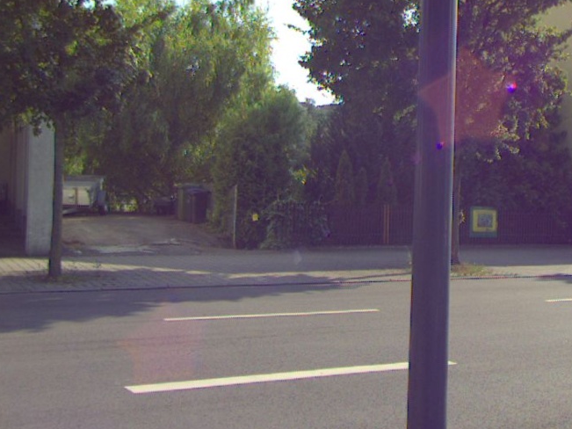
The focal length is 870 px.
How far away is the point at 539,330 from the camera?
946 centimetres

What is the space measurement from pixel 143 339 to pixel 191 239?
38.8 feet

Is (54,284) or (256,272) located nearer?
(54,284)

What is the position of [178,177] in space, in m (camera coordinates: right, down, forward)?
(-3.12, -1.08, 25.90)

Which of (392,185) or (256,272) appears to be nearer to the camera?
(256,272)

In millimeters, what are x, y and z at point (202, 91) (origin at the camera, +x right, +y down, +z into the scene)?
(-2672, -3849, 28456)

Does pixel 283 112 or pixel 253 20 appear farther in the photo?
pixel 253 20

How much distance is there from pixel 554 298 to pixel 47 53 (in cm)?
897

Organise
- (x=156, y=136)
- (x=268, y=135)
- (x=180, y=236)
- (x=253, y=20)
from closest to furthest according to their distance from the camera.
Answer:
(x=180, y=236), (x=268, y=135), (x=156, y=136), (x=253, y=20)

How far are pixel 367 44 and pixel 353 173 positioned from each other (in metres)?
6.03

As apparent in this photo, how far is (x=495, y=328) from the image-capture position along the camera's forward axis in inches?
380

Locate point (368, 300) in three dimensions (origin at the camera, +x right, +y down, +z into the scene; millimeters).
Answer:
(1165, 1136, 11977)

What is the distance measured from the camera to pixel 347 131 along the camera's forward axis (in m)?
26.4

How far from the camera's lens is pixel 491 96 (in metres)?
18.9

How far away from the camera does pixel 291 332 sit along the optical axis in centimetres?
908

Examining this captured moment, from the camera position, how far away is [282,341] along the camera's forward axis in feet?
28.0

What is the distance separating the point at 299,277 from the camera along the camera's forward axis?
15.2 m

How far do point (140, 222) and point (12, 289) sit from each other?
985cm

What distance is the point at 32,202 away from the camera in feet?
58.4

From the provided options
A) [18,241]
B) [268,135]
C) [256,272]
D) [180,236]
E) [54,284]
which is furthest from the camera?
[268,135]

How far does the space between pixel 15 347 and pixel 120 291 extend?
4.60 meters

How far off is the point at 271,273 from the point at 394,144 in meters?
13.1

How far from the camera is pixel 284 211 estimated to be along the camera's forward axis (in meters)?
20.8
